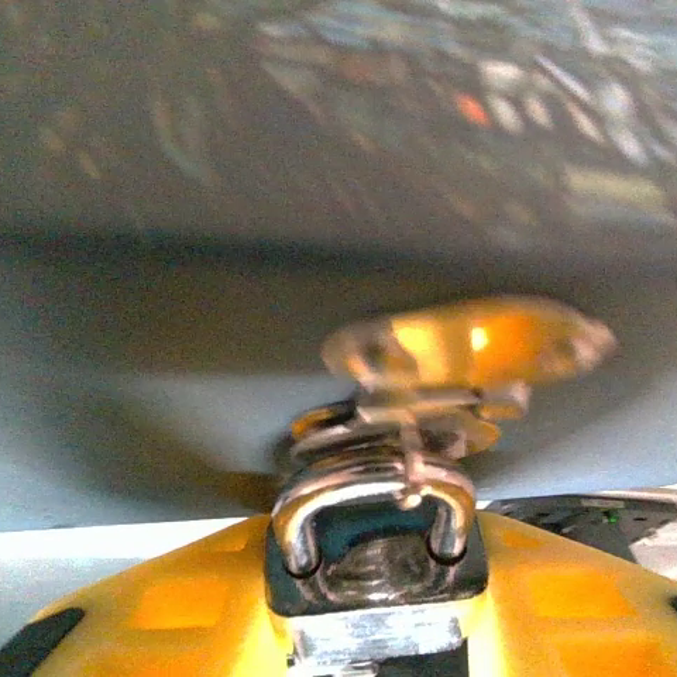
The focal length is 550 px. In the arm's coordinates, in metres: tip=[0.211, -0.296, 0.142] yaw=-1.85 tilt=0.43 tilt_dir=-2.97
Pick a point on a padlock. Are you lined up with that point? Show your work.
Padlock: at (374, 545)
Spot straight below the gripper: (286, 138)
Error right in the picture ~ -0.002 m
Error up in the picture ~ 0.023 m (measured parallel to the ground, though from here the point appears below the landing spot)
Picture right, in the arm's axes = (cos(yaw), sin(yaw)) = (cos(-1.85), sin(-1.85)) = (-0.276, -0.961)
Picture up, in the arm's axes = (-sin(yaw), cos(yaw)) = (0.961, -0.276)
Move = error right * picture right + error up * picture up = -0.002 * (-0.276, -0.961) + 0.023 * (0.961, -0.276) = (0.023, -0.004) m
New position = tip + move = (0.211, -0.296) + (0.023, -0.004) = (0.234, -0.300) m
Distance to move = sqrt(0.023**2 + (-0.004)**2) = 0.023 m
Lined up (within 0.02 m)? 0.023 >= 0.02, so no
